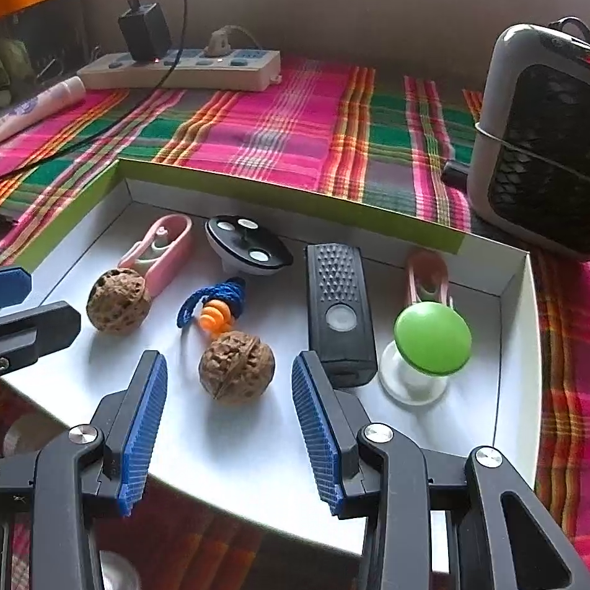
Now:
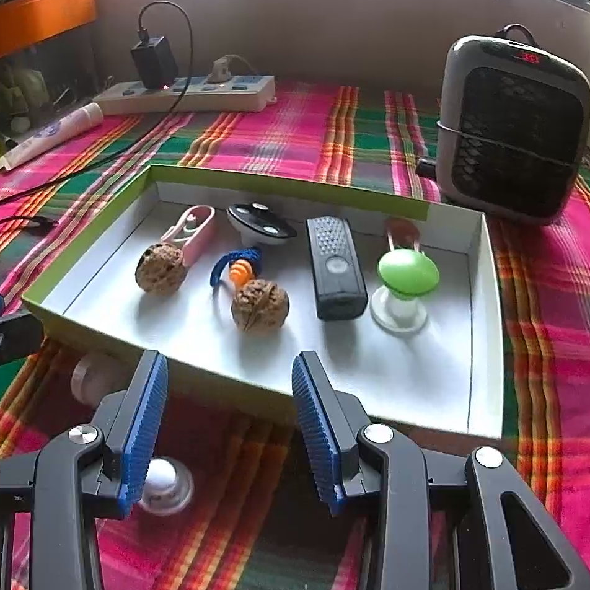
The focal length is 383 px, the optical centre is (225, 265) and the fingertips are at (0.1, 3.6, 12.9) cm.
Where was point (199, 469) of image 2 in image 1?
[150, 565]
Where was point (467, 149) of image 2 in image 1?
[511, 163]
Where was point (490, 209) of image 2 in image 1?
[528, 238]
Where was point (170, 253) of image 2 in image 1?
[128, 285]
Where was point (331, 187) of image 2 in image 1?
[340, 202]
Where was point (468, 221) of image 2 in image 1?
[508, 260]
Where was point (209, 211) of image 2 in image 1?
[185, 223]
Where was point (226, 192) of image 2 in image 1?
[209, 197]
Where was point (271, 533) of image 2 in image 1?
out of view
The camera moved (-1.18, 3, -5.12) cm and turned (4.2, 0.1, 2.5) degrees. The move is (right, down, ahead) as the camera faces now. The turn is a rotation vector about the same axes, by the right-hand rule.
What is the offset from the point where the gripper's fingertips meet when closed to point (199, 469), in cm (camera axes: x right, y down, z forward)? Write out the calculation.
Same point in image 1: (150, 565)
Lens distortion: too large to triangulate
Depth ≈ 15.1 cm
Right of the camera ≈ -1.1 cm
Down from the camera ≈ 9.0 cm
From the fingertips = (right, down, depth) − fingertips = (-1.1, 9.0, 15.1) − (0.1, 3.6, 12.9) = (-1.2, 5.4, 2.2) cm
Between the fingers? no
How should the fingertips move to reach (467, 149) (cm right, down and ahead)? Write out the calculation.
Same point in image 1: (511, 163)
Lens distortion: too large to triangulate
Depth ≈ 22.1 cm
Right of the camera ≈ 17.1 cm
Down from the camera ≈ -8.2 cm
From the fingertips = (right, down, depth) − fingertips = (17.1, -8.2, 22.1) − (0.1, 3.6, 12.9) = (17.0, -11.8, 9.2) cm
Between the fingers? no
